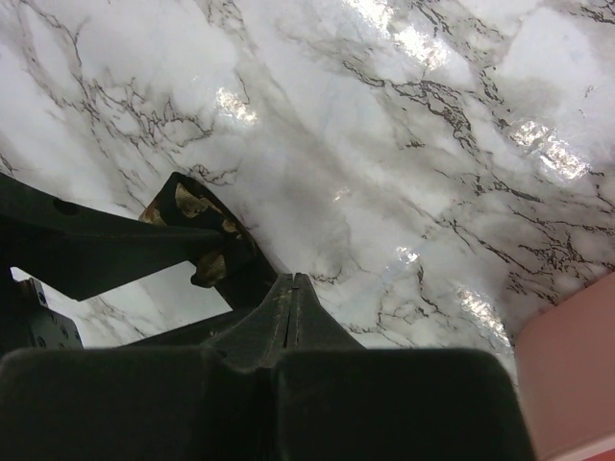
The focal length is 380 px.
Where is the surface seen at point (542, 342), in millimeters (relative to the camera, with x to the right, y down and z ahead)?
(100, 47, 160)

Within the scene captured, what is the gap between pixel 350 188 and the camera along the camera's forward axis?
0.186 metres

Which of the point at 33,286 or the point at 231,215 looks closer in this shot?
the point at 33,286

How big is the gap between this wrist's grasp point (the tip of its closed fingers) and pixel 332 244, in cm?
5.4

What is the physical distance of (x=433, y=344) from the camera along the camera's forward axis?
0.199 m

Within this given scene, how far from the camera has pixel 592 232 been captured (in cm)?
15.8

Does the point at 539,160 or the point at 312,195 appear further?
the point at 312,195

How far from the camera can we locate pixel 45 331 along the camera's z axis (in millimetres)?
147

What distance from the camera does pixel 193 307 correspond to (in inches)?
9.67

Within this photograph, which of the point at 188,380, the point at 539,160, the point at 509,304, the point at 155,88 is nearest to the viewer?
the point at 188,380

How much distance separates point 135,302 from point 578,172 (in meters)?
0.266

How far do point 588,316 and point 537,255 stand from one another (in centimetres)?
3.1

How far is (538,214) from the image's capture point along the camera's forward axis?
16.2 centimetres

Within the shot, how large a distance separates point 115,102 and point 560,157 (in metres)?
0.226

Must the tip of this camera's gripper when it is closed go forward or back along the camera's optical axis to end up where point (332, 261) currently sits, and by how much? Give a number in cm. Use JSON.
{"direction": "forward", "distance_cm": 5.3}

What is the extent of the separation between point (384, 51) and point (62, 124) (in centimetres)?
19.8

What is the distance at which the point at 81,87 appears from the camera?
218 mm

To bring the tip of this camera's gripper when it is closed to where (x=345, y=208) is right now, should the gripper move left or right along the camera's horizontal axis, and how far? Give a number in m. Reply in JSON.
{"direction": "right", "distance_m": 0.024}

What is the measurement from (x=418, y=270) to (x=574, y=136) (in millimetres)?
86

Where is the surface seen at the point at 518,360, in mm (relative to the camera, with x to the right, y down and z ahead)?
(94, 58, 168)

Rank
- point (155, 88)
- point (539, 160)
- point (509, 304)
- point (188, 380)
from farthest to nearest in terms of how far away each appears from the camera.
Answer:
1. point (155, 88)
2. point (509, 304)
3. point (539, 160)
4. point (188, 380)

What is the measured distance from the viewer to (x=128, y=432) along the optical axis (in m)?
0.030

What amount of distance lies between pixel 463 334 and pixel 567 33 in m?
0.138

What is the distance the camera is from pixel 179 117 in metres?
0.203

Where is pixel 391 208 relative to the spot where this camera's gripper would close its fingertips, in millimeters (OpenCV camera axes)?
(45, -31, 33)

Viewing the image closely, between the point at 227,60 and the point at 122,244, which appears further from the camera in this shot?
the point at 227,60

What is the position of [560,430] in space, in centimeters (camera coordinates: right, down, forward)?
(7.9, 6.3, 11.8)
